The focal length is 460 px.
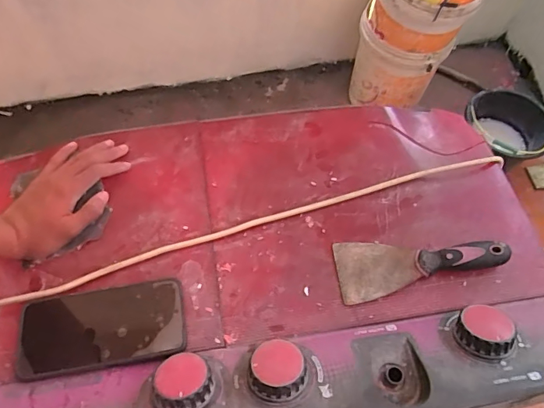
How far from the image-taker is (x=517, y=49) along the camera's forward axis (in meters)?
1.919

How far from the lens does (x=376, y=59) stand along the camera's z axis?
61.99 inches

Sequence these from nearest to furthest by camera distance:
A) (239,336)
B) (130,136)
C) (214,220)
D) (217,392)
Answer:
(217,392), (239,336), (214,220), (130,136)

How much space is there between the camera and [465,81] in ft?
6.337

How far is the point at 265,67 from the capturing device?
1909 mm

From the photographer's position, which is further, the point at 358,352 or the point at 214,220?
the point at 214,220

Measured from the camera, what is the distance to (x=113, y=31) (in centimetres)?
157.1

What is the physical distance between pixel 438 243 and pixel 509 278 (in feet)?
0.290

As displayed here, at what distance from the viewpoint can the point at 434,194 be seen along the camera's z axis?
58.6 centimetres

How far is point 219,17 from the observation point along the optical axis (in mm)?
1662

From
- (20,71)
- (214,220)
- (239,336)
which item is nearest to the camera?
(239,336)

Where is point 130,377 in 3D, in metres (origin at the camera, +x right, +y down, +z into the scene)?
(-0.141, 0.173, 0.454)

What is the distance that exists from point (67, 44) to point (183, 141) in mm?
1221

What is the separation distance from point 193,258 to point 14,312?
0.199 m

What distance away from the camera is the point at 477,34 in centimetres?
197.6

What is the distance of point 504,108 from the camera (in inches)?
64.37

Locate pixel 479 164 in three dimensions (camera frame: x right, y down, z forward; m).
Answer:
(0.274, -0.053, 0.604)

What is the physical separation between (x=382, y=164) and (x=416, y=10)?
0.887 metres

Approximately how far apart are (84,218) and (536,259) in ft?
1.744

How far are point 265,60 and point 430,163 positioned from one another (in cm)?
140.2

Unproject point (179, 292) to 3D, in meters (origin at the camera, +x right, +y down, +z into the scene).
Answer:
(-0.099, 0.096, 0.492)

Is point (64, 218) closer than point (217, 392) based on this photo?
No

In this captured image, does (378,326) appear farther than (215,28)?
No
